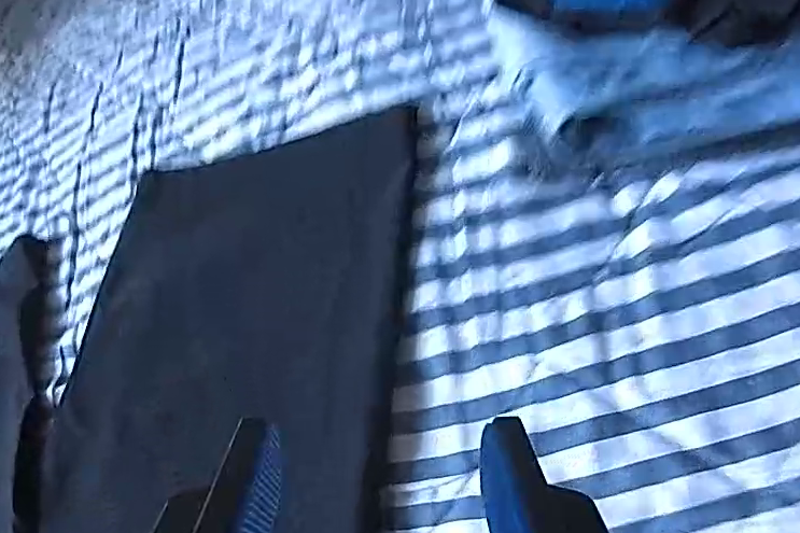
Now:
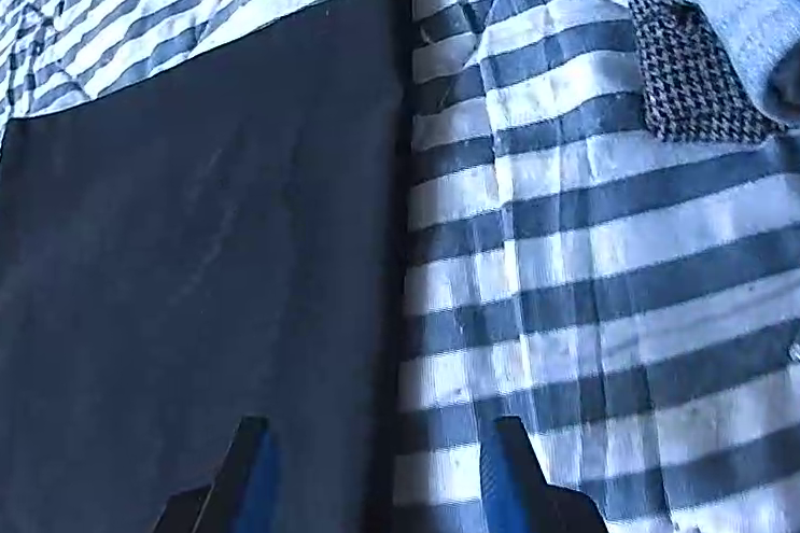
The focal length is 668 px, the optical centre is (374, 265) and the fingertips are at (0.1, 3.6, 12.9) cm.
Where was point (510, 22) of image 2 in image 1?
[469, 132]
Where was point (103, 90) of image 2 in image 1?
[217, 158]
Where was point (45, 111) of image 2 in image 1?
[169, 167]
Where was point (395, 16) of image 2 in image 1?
[407, 126]
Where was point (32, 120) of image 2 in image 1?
[162, 172]
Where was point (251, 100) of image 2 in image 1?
[323, 169]
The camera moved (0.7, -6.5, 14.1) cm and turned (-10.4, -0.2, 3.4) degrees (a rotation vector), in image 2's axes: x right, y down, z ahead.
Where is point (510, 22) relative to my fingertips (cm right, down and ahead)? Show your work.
In image 1: (469, 132)
Lens distortion: too large to triangulate
Estimated depth ≈ 16.2 cm
Right of the camera ≈ 3.5 cm
Down from the camera ≈ -6.3 cm
From the fingertips = (right, down, depth) - fingertips = (3.5, -6.3, 16.2) - (0.1, 3.6, 12.9) = (3.4, -9.9, 3.3) cm
Between the fingers? no
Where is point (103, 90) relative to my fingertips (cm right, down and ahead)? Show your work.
In image 1: (217, 158)
Lens distortion: too large to triangulate
Estimated depth ≈ 25.3 cm
Right of the camera ≈ -11.2 cm
Down from the camera ≈ -7.2 cm
From the fingertips = (right, down, depth) - fingertips = (-11.2, -7.2, 25.3) - (0.1, 3.6, 12.9) = (-11.3, -10.8, 12.4) cm
Between the fingers? no
